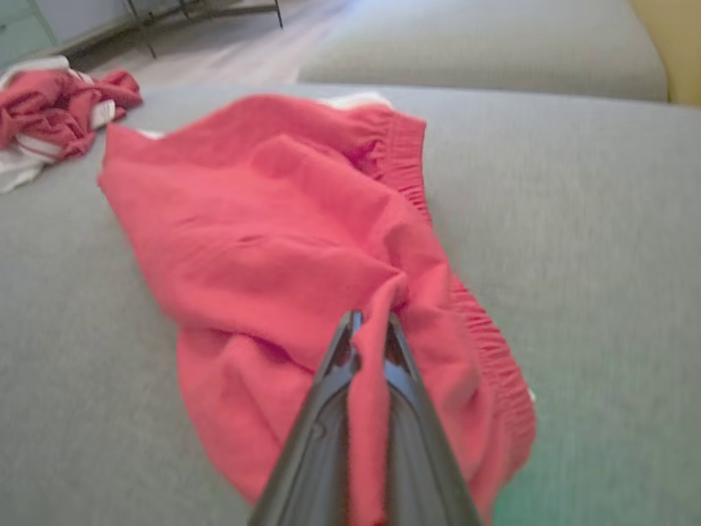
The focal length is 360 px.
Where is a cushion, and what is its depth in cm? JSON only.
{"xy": [549, 46], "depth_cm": 48.4}
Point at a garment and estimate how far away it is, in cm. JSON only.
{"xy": [270, 205], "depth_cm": 17.8}
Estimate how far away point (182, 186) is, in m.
0.181
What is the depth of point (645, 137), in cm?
25.7
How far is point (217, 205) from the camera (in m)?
0.169
